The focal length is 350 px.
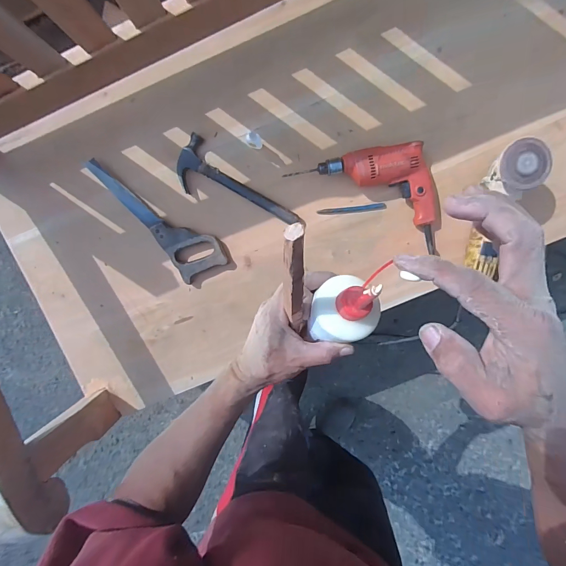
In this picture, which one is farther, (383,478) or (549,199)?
(383,478)

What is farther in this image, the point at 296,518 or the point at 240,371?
the point at 296,518

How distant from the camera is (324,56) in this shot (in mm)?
751

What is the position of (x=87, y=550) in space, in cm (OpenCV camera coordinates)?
(-16.3, 22.2, 29.4)

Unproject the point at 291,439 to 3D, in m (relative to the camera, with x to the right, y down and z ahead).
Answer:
(0.017, 0.307, 0.697)

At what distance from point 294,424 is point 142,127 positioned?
2.377 ft

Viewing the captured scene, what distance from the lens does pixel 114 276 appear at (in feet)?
2.711

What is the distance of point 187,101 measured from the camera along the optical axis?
0.767 metres

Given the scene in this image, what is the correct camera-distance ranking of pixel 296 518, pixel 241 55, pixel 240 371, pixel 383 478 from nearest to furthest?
pixel 240 371 < pixel 296 518 < pixel 241 55 < pixel 383 478

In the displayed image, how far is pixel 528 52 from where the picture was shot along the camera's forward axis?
754mm

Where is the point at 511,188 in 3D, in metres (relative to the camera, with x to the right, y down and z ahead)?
(0.439, -0.180, 0.679)

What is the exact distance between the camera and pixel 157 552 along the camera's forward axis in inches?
10.79

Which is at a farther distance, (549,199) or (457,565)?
(457,565)

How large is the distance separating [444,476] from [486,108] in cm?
132.2

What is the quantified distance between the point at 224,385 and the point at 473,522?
62.57 inches

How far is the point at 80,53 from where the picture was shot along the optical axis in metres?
0.642

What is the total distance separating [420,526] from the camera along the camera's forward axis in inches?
56.55

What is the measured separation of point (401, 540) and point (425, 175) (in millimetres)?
1468

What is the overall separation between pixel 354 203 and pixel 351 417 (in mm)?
913

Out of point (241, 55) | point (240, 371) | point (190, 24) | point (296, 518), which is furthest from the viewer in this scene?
point (241, 55)

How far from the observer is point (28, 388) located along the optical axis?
1.469 meters

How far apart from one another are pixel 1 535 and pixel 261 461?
411mm

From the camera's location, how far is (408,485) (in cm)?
141.2
